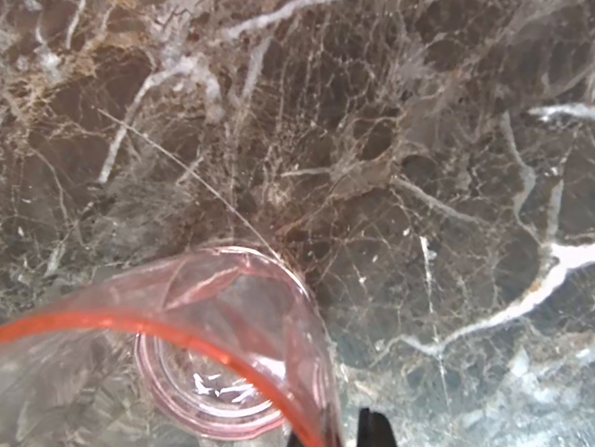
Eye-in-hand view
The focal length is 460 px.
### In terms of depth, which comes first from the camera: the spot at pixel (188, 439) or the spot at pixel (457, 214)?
the spot at pixel (457, 214)

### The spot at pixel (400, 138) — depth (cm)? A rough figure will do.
15 cm

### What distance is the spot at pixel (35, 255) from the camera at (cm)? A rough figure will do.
19 cm

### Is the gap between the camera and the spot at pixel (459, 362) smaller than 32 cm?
yes

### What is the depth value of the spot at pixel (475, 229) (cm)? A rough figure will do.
15 cm

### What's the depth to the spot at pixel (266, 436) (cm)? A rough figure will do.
18 cm

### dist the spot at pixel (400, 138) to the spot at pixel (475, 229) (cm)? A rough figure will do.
4 cm

